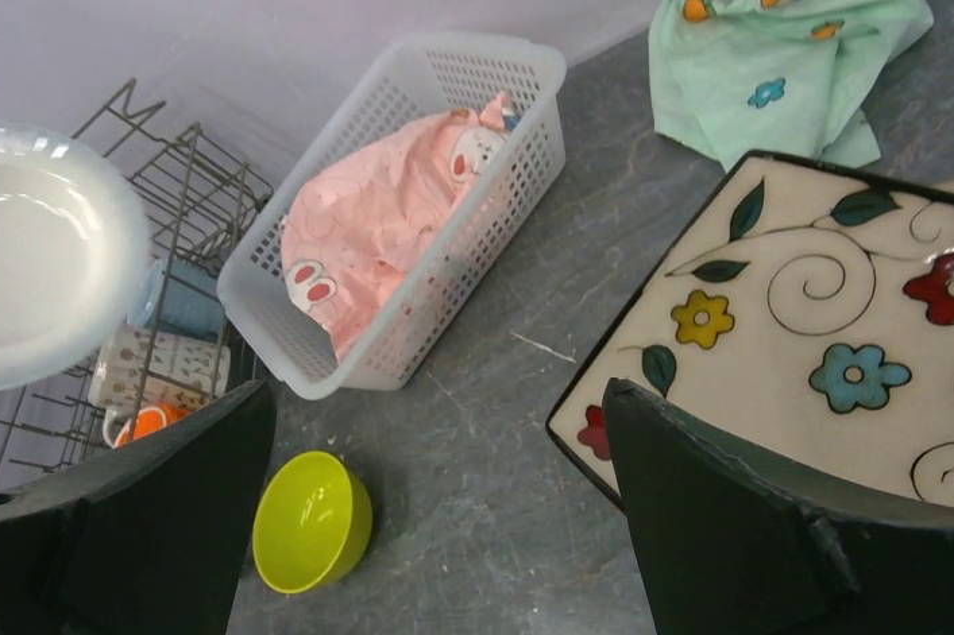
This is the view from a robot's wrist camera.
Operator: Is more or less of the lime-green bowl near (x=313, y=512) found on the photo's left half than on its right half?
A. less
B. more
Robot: B
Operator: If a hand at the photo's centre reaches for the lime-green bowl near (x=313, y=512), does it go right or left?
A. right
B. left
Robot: B
